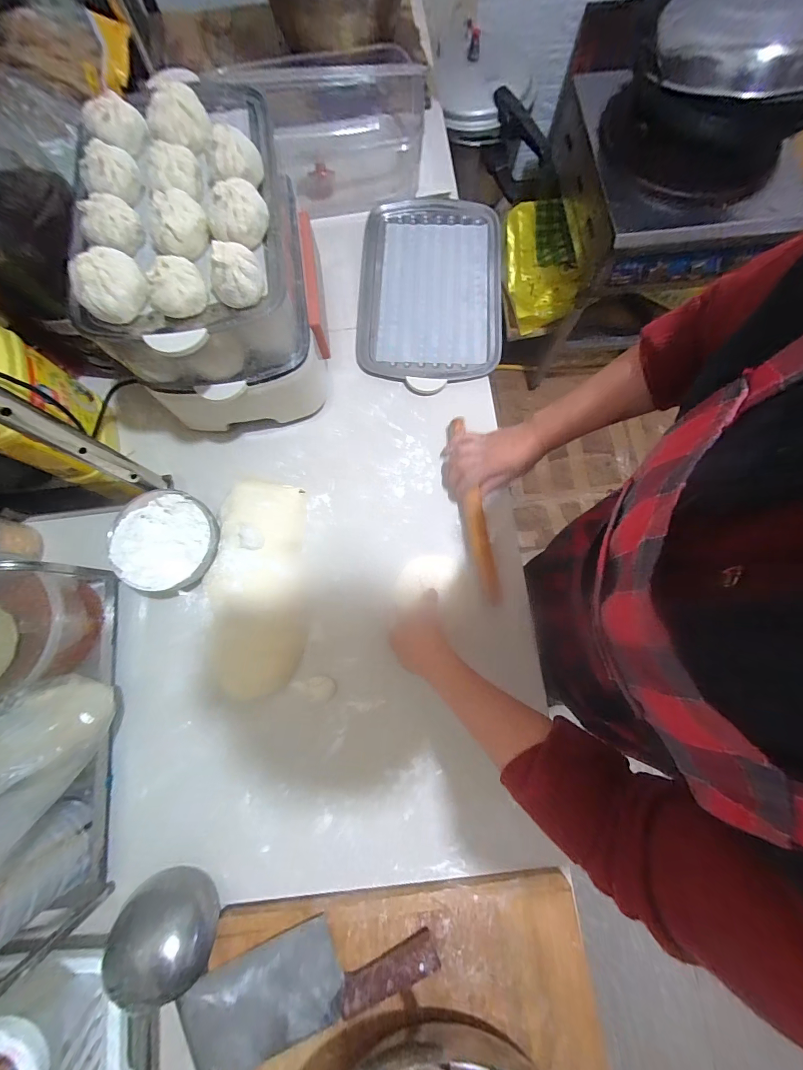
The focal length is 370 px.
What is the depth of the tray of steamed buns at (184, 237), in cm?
45.6
